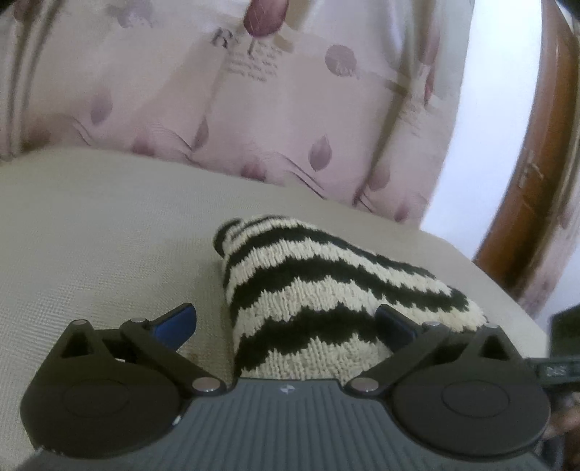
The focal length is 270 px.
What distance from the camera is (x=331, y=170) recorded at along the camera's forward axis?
630mm

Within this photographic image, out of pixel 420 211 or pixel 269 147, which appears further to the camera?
pixel 420 211

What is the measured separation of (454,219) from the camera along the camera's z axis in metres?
0.81

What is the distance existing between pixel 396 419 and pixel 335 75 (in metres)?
0.62

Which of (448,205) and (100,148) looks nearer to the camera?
(100,148)

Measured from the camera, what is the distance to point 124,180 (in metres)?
0.38

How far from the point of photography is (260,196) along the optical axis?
1.652 ft

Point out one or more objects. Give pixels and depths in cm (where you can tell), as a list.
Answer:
- brown wooden door (526, 199)
- pink leaf-print curtain (254, 109): 49.7 cm
- black-and-cream zigzag knit garment (326, 290)

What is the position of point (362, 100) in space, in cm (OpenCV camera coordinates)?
(17.1, -32.4, 55.2)

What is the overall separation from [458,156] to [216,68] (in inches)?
28.47

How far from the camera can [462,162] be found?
0.71m

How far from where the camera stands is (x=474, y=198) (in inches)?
31.04

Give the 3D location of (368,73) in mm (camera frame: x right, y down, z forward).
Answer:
(185, -385, 520)

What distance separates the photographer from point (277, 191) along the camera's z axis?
56.8cm

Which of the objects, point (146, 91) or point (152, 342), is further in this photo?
point (146, 91)

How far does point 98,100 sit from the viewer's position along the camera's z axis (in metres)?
0.42

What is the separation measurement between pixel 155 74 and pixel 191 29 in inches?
4.78

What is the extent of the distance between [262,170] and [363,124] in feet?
0.88
